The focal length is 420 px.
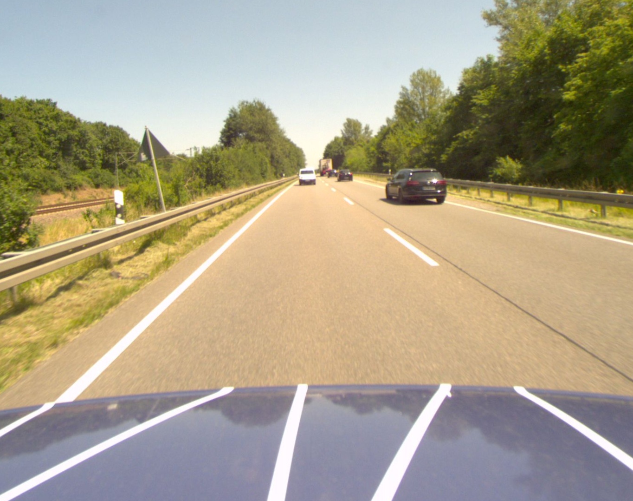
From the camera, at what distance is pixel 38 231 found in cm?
847

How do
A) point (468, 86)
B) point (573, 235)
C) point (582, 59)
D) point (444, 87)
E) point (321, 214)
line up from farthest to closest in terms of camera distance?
point (444, 87), point (468, 86), point (582, 59), point (321, 214), point (573, 235)

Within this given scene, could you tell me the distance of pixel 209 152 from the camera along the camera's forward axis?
108 feet

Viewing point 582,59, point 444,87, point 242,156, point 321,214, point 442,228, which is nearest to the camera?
point 442,228

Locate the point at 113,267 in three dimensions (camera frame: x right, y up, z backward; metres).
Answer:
(-3.57, -0.26, -7.47)

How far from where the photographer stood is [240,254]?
28.5ft

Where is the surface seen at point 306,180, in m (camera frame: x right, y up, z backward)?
(-1.05, 7.41, -43.33)

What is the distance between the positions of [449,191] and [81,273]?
1214 centimetres

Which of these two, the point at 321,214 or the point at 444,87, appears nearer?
the point at 321,214

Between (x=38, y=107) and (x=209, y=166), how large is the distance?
154 ft

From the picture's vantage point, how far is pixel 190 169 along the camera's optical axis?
3209cm

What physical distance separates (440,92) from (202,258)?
75621 mm

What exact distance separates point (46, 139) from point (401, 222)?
69.1m

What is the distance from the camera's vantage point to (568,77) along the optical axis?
81.0ft

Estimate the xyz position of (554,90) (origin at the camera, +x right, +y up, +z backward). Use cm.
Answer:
(1501, 1006, -2572)

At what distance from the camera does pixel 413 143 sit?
5502 centimetres

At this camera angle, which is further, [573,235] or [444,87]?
[444,87]

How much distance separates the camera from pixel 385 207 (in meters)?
17.5

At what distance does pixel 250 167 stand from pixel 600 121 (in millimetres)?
30086

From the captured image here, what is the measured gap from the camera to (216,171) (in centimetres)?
3220

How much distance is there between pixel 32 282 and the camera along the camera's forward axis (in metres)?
4.72

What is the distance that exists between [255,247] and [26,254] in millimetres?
4473

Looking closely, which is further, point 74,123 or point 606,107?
point 74,123
